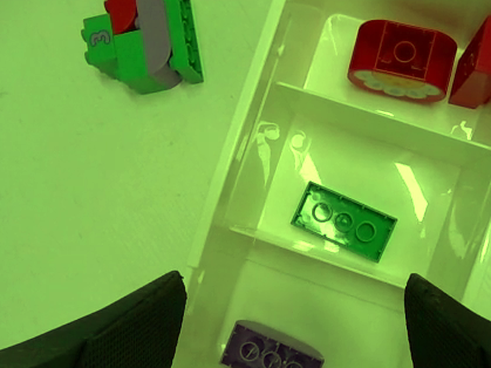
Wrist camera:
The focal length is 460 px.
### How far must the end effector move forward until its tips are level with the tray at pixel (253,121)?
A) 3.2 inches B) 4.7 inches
B

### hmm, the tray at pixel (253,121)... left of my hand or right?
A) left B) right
A

